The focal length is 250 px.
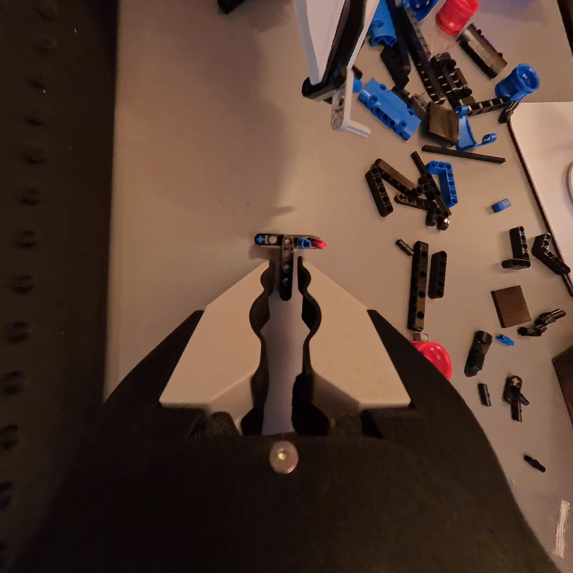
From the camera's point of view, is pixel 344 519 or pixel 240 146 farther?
pixel 240 146

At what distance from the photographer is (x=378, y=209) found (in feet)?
0.648

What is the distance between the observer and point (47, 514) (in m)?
0.104

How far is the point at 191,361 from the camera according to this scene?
73 mm

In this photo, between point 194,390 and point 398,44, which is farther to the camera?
point 398,44

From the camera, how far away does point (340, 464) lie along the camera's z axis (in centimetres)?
4.8

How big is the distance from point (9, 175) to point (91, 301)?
0.233 ft

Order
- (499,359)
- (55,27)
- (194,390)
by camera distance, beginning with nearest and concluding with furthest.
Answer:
(194,390), (55,27), (499,359)

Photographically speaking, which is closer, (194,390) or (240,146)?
(194,390)

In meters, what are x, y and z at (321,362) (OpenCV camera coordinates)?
(0.010, 0.023, 0.074)

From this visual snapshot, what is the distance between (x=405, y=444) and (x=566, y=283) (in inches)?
12.17

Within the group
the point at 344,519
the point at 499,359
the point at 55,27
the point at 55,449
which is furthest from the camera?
the point at 499,359

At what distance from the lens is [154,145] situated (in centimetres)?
16.0

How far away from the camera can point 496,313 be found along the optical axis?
0.211 metres

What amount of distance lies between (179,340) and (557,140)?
1.371 feet

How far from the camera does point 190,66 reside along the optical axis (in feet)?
0.577

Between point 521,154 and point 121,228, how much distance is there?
0.366m

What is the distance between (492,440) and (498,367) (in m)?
0.056

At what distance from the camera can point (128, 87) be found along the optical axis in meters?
0.162

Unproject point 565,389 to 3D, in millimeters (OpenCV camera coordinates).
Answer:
(238, 88, 212)

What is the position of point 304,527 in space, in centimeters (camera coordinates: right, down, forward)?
(0.3, 4.0, 4.1)

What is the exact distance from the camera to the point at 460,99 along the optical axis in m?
0.235

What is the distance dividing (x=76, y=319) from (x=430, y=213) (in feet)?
0.819
